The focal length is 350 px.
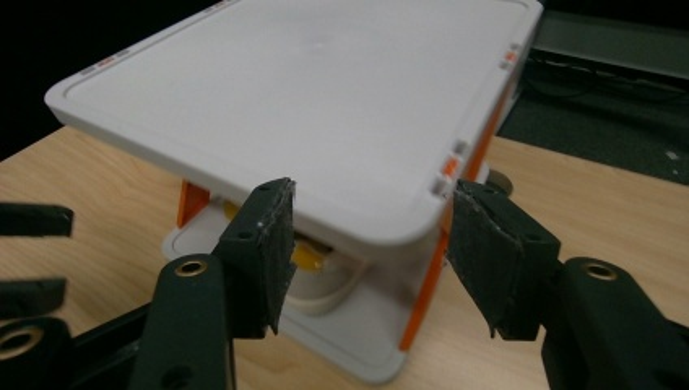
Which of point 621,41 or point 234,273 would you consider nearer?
point 234,273

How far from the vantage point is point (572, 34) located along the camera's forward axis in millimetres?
1432

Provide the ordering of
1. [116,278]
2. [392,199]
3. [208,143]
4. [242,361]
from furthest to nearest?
[116,278]
[242,361]
[208,143]
[392,199]

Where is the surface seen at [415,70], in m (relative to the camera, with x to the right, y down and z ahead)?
(0.042, -0.073, 0.207)

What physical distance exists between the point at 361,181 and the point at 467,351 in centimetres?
18.1

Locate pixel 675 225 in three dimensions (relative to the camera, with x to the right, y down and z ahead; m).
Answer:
(0.304, 0.028, 0.322)

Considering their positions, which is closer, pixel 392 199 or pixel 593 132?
pixel 392 199

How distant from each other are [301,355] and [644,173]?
4.511 ft

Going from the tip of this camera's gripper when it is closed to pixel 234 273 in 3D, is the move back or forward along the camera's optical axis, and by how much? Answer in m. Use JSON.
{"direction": "back", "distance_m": 0.040}

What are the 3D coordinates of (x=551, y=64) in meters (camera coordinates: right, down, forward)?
(0.909, -0.571, 1.534)

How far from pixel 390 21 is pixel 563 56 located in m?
1.601

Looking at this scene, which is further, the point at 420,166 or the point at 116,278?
the point at 116,278

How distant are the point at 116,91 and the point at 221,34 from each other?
0.086 metres

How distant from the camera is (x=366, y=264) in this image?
29.8 centimetres

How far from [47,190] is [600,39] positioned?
5.913 feet

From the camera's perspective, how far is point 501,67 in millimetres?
198

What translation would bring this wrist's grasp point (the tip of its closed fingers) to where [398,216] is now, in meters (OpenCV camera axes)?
(0.012, 0.002, 0.024)

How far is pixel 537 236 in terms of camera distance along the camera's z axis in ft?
0.234

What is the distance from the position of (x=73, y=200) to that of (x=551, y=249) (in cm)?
46.7

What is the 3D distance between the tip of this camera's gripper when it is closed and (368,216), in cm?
2.5

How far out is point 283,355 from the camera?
0.860 ft

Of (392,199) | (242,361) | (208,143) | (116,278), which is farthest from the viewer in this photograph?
(116,278)

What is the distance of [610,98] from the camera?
1463 millimetres

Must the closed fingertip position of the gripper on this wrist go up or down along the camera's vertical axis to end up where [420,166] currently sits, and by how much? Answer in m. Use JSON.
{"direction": "up", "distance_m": 0.019}

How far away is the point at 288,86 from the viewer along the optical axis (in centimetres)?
20.4

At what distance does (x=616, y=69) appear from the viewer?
56.81 inches

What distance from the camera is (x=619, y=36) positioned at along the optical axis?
1.374 meters
